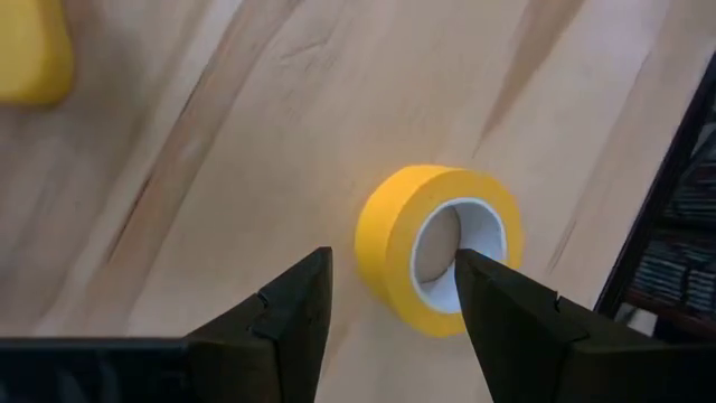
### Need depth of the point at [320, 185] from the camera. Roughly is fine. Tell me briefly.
Around 14 centimeters.

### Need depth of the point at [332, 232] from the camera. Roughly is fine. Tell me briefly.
Around 14 centimeters.

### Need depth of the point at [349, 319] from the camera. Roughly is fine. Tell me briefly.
Around 15 centimeters.

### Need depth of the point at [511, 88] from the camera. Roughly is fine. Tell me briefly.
Around 17 centimeters.

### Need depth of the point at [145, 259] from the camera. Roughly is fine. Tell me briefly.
Around 11 centimeters.

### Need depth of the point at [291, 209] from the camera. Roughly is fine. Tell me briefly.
Around 13 centimeters.

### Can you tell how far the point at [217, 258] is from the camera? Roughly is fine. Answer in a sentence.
I'd estimate 12 centimeters.

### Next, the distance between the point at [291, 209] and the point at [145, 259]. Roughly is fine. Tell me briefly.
Approximately 5 centimeters.

